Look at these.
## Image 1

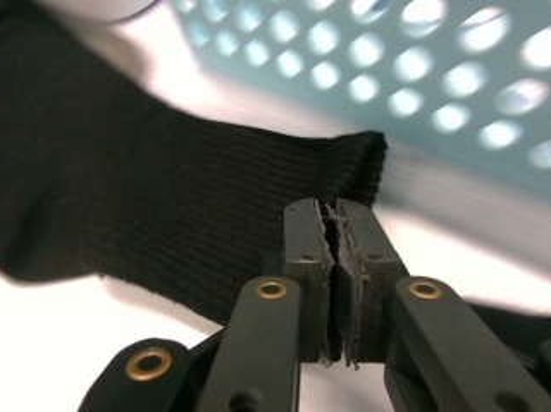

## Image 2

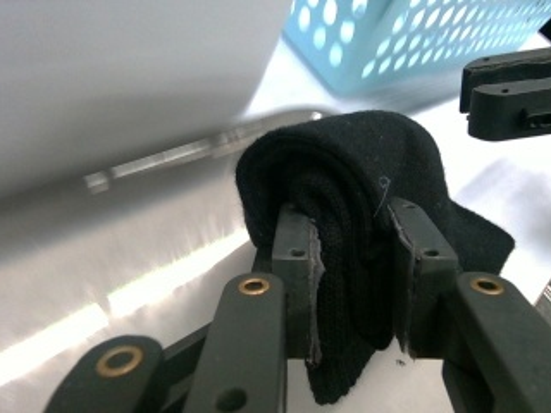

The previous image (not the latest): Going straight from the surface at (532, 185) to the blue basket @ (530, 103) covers 0.03 metres.
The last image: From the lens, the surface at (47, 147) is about 0.12 metres away.
